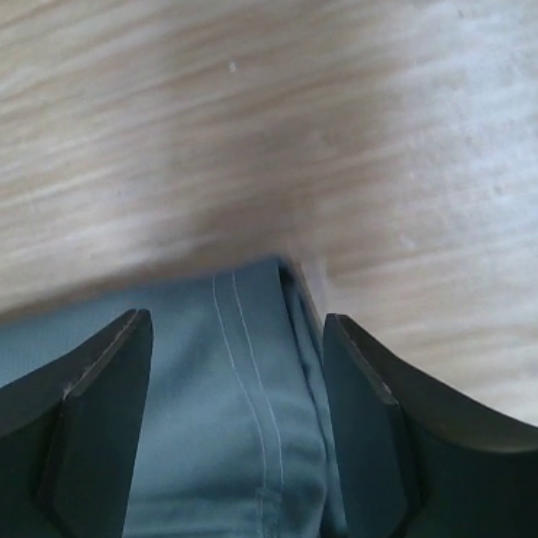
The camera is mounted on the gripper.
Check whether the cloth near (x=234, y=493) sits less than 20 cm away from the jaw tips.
yep
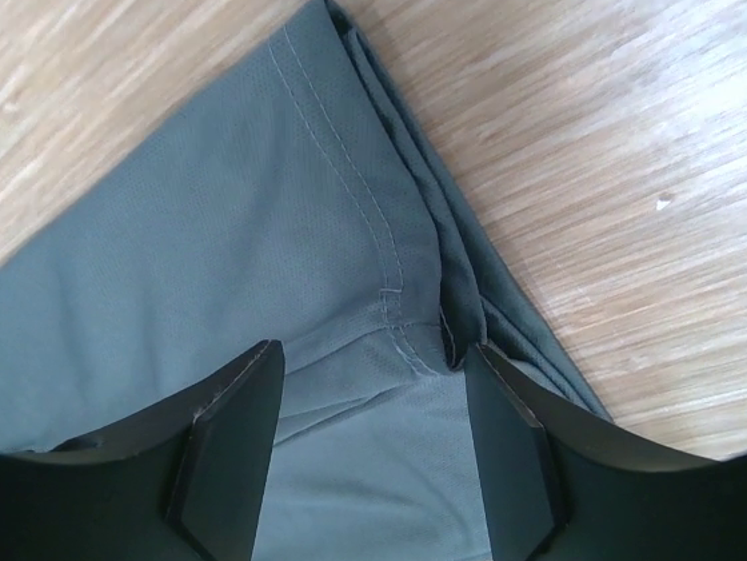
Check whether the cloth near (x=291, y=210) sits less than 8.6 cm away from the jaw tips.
yep
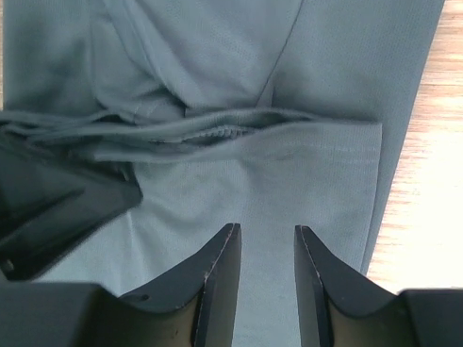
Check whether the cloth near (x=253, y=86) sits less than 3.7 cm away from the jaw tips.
nope
